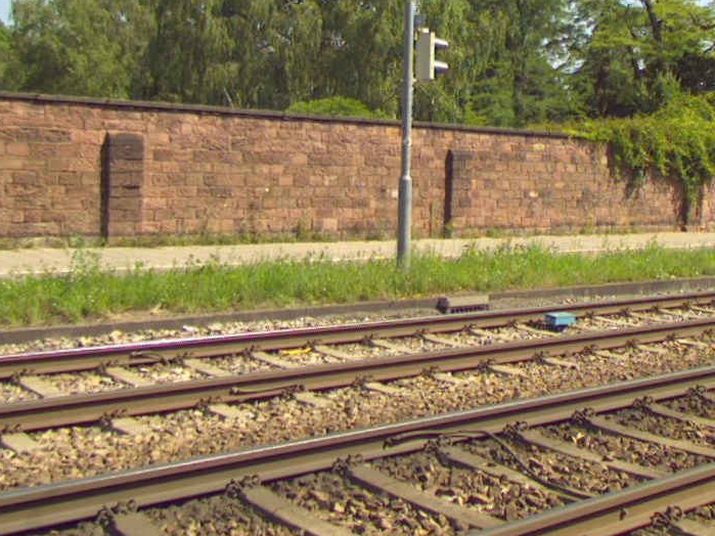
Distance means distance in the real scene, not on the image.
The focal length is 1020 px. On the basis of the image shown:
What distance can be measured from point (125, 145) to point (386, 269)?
5.35 m

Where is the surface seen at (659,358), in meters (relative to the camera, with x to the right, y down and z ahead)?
(2.60, 0.75, 8.75)

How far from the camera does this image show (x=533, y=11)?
73.9 m

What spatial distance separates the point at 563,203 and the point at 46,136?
36.6ft

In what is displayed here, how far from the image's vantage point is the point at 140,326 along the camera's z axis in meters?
8.84

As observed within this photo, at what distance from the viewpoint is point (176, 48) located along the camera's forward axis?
48.8m

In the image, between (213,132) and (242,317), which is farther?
(213,132)

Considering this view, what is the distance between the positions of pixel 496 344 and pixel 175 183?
25.1 feet

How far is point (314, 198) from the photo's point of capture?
680 inches

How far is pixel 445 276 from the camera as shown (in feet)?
38.1

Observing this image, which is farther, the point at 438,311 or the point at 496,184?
the point at 496,184

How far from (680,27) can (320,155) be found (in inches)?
1497

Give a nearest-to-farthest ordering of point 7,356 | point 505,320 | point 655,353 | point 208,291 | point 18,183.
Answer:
1. point 7,356
2. point 655,353
3. point 208,291
4. point 505,320
5. point 18,183

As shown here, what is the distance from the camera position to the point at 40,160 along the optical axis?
46.8 ft

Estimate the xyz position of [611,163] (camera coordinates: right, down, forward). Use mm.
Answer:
(5629, -2239, 22243)

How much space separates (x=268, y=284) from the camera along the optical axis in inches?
398

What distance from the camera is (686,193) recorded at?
23802 millimetres

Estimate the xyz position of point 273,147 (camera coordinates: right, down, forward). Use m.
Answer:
(-1.38, -1.91, 16.62)

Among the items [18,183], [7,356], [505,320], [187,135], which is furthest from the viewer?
[187,135]

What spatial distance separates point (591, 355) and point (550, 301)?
3.26m

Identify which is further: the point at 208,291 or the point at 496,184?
the point at 496,184

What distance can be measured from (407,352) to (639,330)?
234 centimetres

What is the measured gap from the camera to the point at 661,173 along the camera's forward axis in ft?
76.5
